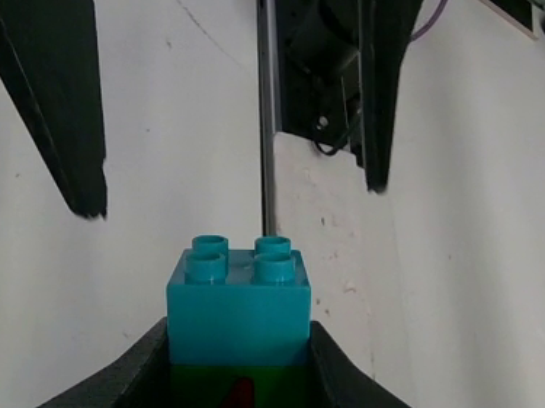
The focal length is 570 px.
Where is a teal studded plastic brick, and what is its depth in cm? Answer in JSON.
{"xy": [239, 304], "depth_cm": 12.3}
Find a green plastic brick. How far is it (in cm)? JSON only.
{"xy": [223, 402], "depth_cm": 13.0}
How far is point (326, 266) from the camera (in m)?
0.498
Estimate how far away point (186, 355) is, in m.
0.127
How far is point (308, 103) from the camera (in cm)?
55.1
